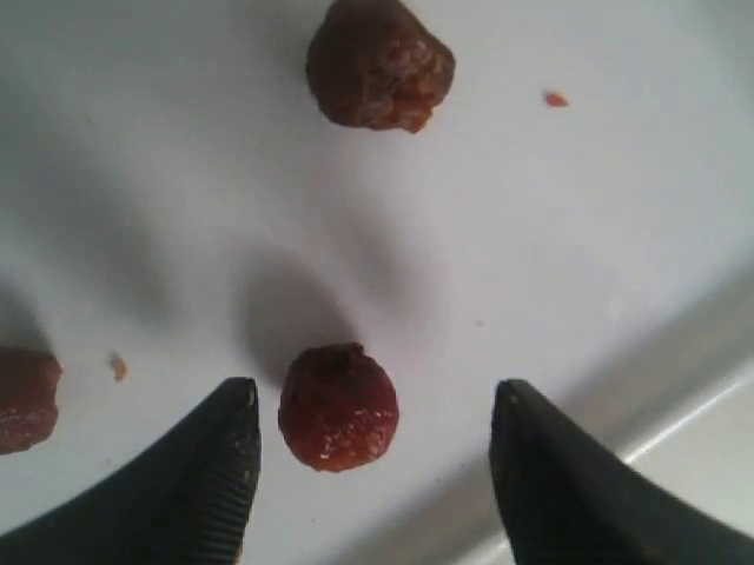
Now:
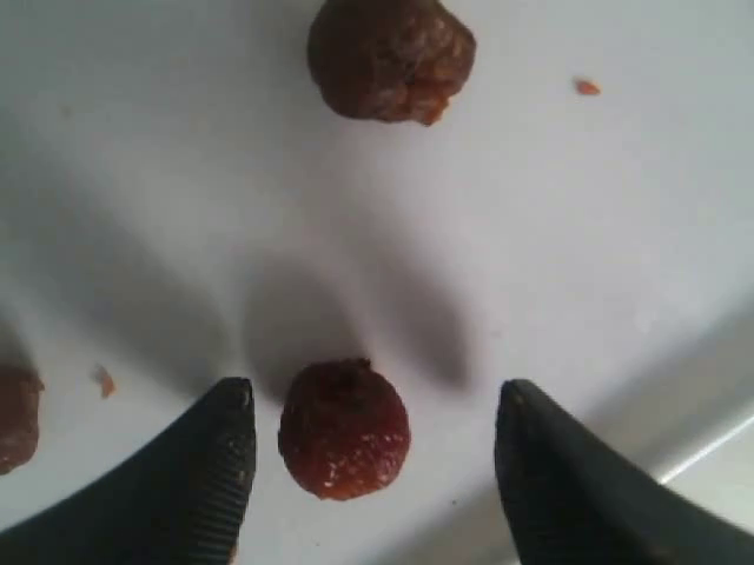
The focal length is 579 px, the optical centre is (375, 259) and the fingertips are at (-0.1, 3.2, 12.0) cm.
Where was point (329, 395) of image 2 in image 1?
[325, 377]
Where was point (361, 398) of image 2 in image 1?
[354, 379]
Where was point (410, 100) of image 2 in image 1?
[397, 111]
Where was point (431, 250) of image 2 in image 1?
[417, 245]
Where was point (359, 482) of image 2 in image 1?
[352, 454]
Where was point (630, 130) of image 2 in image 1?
[597, 137]
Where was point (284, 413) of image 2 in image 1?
[283, 393]
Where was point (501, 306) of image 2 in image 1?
[481, 297]
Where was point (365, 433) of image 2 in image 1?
[358, 409]
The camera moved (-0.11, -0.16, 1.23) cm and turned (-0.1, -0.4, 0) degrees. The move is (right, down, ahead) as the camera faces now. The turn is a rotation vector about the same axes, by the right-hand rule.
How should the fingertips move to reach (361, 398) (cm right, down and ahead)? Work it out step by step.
Same point in image 1: (354, 379)
Lens distortion: small
With the camera's turn undone = (354, 379) rotated by (0.1, 0.4, 0) degrees = (358, 378)
Disparity in y = 378 - 398 = -20 px
Pixels from centre = 378 - 259 = 119 px
Depth = (focal length × move down - pixels from centre × move ahead) / disparity = (579 × (-0.16) - 119 × 1.23) / (-20) = (-92.64 - 146.37) / (-20) = -239.01 / (-20) = 12.0 cm
Right of the camera = (x - centre x) × depth / focal length = (361 - 375) × 12.0 / 579 = -0.3 cm
Down from the camera = (y - centre y) × depth / focal length = (398 - 259) × 12.0 / 579 = 2.9 cm
From the fingertips = (right, down, depth) - fingertips = (-0.3, 2.9, 12.0) - (-0.1, 3.2, 12.0) = (-0.2, -0.3, 0.0) cm
Between the fingers? yes
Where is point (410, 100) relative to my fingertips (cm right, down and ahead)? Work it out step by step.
Same point in image 1: (397, 111)
Lens distortion: small, but the parallax is too slight for a reliable depth
Depth ≈ 10.1 cm
Right of the camera = (x - centre x) × depth / focal length = (410 - 375) × 10.1 / 579 = 0.6 cm
Down from the camera = (y - centre y) × depth / focal length = (100 - 259) × 10.1 / 579 = -2.8 cm
From the fingertips = (right, down, depth) - fingertips = (0.6, -2.8, 10.1) - (-0.1, 3.2, 12.0) = (0.7, -6.0, -1.9) cm
Between the fingers? no
